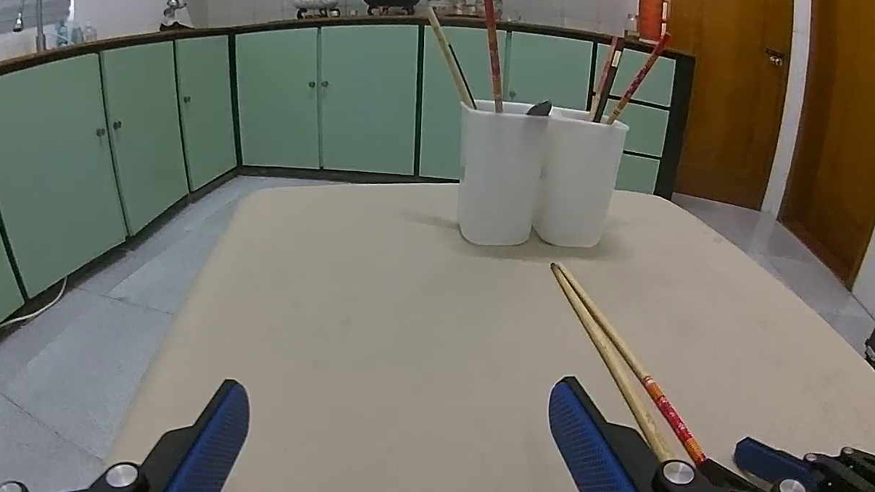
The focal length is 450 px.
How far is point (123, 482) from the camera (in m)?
0.064
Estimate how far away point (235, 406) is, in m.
0.104
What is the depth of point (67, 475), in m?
0.626
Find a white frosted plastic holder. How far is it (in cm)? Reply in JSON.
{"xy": [505, 143], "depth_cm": 34.9}
